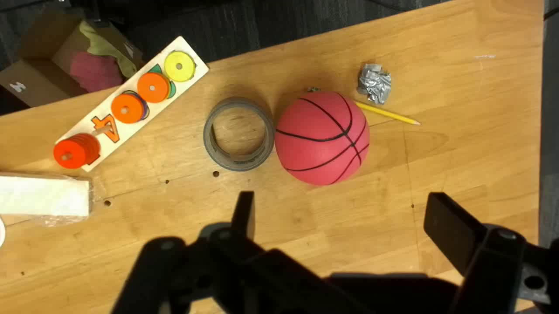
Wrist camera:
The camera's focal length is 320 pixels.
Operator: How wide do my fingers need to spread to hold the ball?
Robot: My estimate is 11.0 cm.
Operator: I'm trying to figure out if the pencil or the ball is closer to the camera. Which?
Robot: The nearer one is the ball.
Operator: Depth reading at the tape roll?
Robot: I'd say 43.0 cm.
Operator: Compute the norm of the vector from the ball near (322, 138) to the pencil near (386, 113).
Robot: 16.5 cm or so.
